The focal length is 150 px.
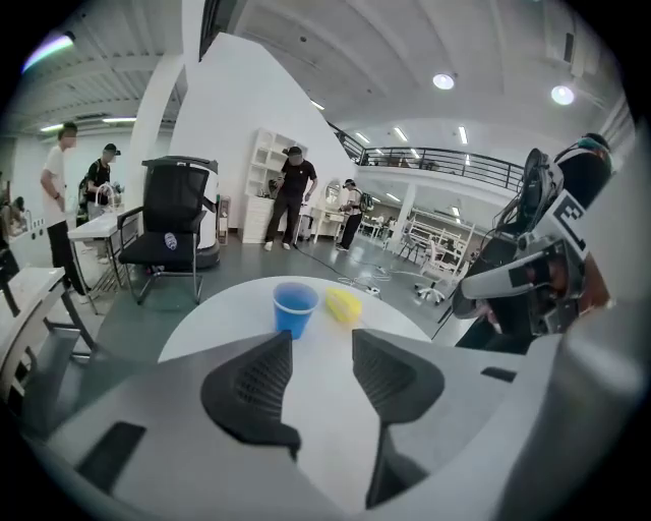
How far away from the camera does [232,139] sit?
1.867 meters

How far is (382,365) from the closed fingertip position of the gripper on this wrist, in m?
0.045

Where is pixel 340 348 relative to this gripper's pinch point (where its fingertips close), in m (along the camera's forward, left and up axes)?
(0.132, -0.020, -0.102)

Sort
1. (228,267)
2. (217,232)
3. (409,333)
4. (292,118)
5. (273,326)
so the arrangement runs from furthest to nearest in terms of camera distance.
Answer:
(292,118)
(217,232)
(228,267)
(409,333)
(273,326)

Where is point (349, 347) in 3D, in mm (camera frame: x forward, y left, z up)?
(248, -45, -158)

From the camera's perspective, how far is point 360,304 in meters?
0.306

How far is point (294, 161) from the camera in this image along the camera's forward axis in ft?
6.621

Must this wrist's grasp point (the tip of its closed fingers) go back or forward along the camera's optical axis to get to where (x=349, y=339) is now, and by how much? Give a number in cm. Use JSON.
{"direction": "forward", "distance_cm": 15.6}

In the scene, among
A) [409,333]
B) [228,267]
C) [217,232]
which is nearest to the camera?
[409,333]

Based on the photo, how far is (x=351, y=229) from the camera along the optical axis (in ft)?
10.633

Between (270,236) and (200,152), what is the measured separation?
69.57 inches

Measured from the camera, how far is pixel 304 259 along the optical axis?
7.774ft

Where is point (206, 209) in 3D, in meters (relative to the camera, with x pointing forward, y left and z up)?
(1.171, 1.071, 0.454)

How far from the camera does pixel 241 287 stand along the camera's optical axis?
313 mm

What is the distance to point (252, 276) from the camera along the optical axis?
158.7 cm

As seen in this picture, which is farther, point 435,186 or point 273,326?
point 435,186

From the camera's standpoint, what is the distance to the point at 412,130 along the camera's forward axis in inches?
193.50

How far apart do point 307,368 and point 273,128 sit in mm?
3240

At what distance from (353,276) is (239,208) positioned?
7.469ft

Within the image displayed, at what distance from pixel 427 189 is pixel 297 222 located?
433.9cm

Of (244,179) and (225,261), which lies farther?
(244,179)

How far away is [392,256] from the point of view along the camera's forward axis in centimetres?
426.1

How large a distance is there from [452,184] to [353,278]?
161.57 inches

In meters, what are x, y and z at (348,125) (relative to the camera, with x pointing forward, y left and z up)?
(6.115, -1.188, 6.551)

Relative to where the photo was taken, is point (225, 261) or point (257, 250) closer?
point (225, 261)

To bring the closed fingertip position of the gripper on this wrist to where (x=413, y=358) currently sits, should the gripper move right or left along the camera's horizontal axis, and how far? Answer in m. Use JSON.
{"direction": "right", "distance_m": 0.037}

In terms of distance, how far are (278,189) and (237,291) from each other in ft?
7.982
